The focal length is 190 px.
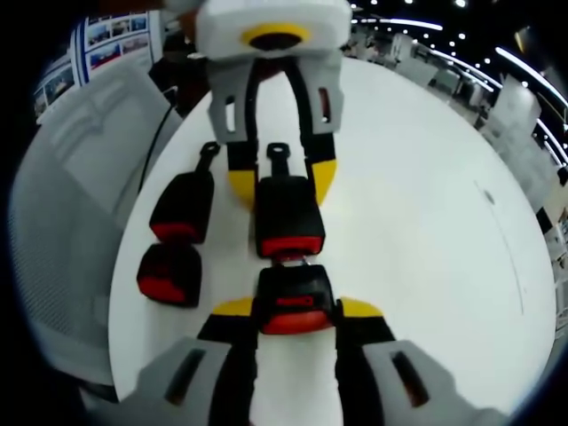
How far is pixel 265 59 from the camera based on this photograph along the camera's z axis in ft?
0.309

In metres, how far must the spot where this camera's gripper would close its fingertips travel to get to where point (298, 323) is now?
0.022

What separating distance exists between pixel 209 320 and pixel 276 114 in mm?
311

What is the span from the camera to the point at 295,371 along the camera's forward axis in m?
0.100

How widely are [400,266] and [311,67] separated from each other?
17.7cm

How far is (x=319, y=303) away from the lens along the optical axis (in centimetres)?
10.8

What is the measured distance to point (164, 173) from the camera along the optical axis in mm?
203

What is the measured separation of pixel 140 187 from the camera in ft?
0.629

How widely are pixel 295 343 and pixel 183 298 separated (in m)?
0.086

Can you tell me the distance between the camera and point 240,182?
0.142 metres

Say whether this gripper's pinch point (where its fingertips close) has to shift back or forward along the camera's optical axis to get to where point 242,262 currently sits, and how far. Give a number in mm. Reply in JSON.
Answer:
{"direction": "forward", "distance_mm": 20}

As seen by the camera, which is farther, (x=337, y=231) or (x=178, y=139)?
(x=178, y=139)

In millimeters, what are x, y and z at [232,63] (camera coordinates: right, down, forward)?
(-37, -97, 85)

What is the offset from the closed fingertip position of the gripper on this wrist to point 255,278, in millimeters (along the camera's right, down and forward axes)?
(-31, -15, 14)

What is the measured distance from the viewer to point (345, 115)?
0.303m

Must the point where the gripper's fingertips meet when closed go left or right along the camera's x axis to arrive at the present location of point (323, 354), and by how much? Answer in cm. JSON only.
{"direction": "right", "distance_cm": 2.0}

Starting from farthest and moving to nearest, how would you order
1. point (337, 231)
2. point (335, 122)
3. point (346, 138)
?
point (346, 138)
point (337, 231)
point (335, 122)

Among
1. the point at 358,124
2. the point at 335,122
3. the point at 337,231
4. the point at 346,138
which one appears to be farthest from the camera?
the point at 358,124

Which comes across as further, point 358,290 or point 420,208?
point 420,208

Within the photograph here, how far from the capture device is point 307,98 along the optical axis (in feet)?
0.361

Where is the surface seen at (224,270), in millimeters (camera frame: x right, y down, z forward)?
(-53, 42, 141)

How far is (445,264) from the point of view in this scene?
0.147m

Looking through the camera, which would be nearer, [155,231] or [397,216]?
[155,231]

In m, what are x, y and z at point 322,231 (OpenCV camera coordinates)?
(0.023, 0.010, 0.131)

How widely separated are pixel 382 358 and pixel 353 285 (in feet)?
0.310

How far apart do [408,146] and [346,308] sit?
30.3cm

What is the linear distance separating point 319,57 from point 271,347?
0.657 ft
